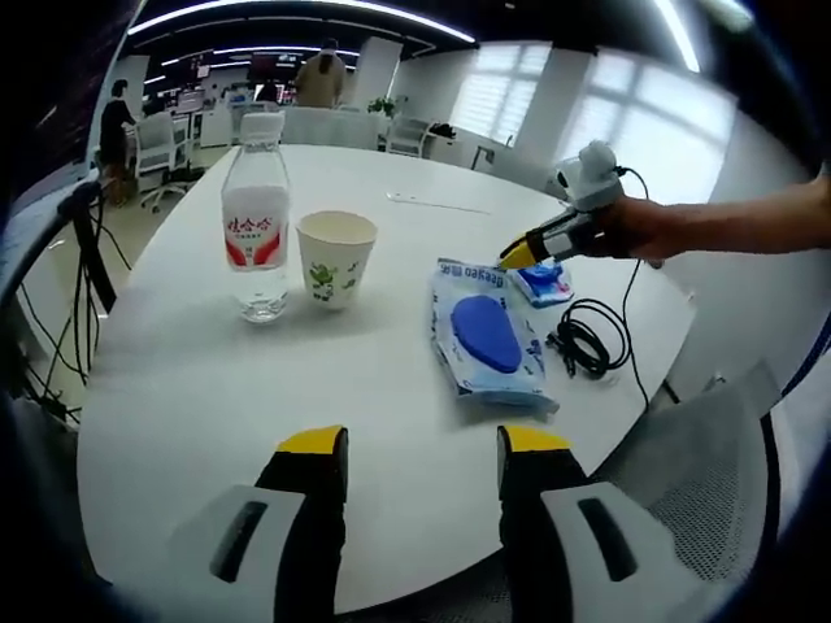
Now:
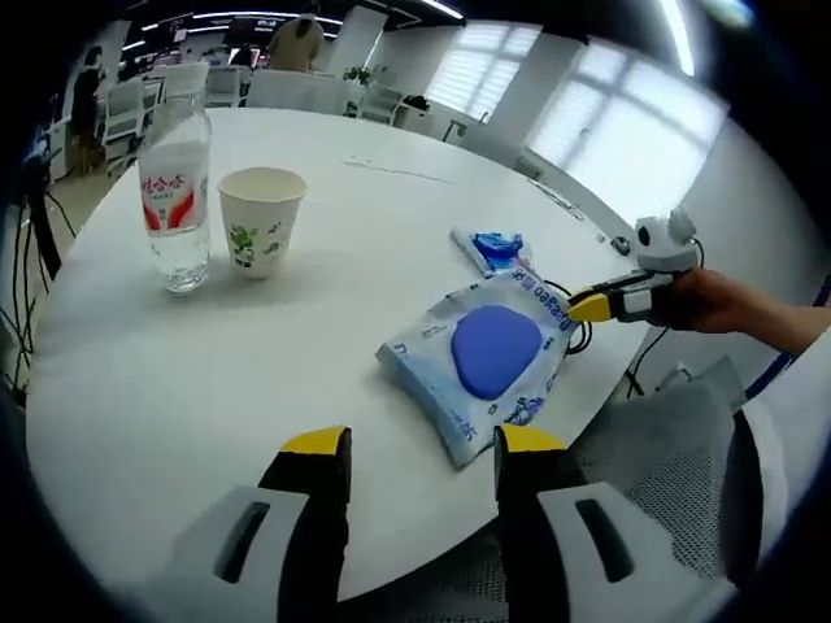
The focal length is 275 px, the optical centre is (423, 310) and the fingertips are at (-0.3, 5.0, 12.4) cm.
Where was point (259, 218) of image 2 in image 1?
[339, 258]
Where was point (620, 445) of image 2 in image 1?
[649, 459]
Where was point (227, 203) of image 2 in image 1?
[307, 243]
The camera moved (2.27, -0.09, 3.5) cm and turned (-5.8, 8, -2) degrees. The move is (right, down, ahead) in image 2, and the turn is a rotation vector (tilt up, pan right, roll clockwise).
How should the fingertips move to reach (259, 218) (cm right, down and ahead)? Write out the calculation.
Same point in image 1: (339, 258)
Lens distortion: too large to triangulate
Depth by eye ≈ 16.2 cm
Right of the camera ≈ -11.7 cm
Down from the camera ≈ -6.5 cm
Offset = (right, down, depth) - fingertips = (-11.7, -6.5, 16.2) - (-0.3, 5.0, 12.4) = (-11.4, -11.5, 3.8) cm
Is that point where the fingertips would close? no
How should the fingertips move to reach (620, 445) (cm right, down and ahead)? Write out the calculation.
Same point in image 1: (649, 459)
Lens distortion: too large to triangulate
Depth by eye ≈ 21.7 cm
Right of the camera ≈ 21.6 cm
Down from the camera ≈ 15.0 cm
Offset = (right, down, depth) - fingertips = (21.6, 15.0, 21.7) - (-0.3, 5.0, 12.4) = (21.9, 10.0, 9.3) cm
Is that point where the fingertips would close? no
